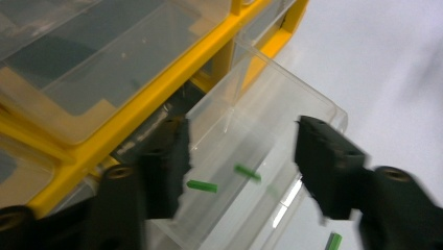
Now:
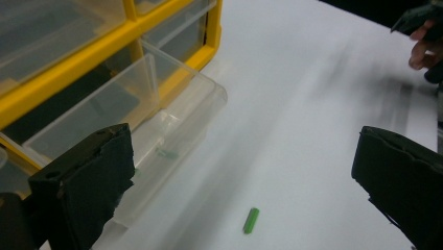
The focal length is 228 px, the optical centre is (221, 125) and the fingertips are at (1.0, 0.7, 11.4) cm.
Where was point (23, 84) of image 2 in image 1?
[122, 110]
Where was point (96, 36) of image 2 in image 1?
[197, 39]
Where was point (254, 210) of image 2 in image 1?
[337, 236]
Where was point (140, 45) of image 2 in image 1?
[233, 41]
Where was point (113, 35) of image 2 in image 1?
[214, 36]
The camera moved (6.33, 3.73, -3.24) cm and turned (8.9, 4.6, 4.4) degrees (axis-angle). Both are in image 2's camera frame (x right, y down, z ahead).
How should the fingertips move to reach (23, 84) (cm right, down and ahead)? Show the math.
Same point in image 1: (122, 110)
Lens distortion: small
Without the rotation = (122, 110) rotated by (-8.9, -4.6, -4.4) degrees = (99, 154)
Disparity in x = 99 - 23 = 76 px
Pixels from centre = 99 - 221 = -122 px
Depth = (focal length * move right - pixels from centre * move ahead) / disparity = (228 * 6.33 - (-122) * (-3.24)) / 76 = (1443.24 - 395.28) / 76 = 1047.96 / 76 = 13.8 cm
Right of the camera ≈ -12.2 cm
Down from the camera ≈ -2.5 cm
From the fingertips = (right, down, depth) - fingertips = (-12.2, -2.5, 13.8) - (1.0, 0.7, 11.4) = (-13.2, -3.2, 2.4) cm
Would closing now pinch that exact spot? no
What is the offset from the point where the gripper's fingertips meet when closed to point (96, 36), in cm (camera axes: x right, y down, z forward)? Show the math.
Same point in image 1: (197, 39)
Lens distortion: small
Without the rotation = (197, 39) rotated by (-8.9, -4.6, -4.4) degrees = (175, 79)
Disparity in x = 175 - 96 = 79 px
Pixels from centre = 175 - 221 = -46 px
Depth = (focal length * move right - pixels from centre * move ahead) / disparity = (228 * 6.33 - (-46) * (-3.24)) / 79 = (1443.24 - 149.04) / 79 = 1294.2 / 79 = 16.4 cm
Right of the camera = (x - centre x) * depth / focal length = (96 - 221) * 16.4 / 228 = -9.0 cm
Down from the camera = (y - centre y) * depth / focal length = (36 - 125) * 16.4 / 228 = -6.4 cm
From the fingertips = (right, down, depth) - fingertips = (-9.0, -6.4, 16.4) - (1.0, 0.7, 11.4) = (-10.0, -7.1, 5.0) cm
Would closing now pinch that exact spot? no
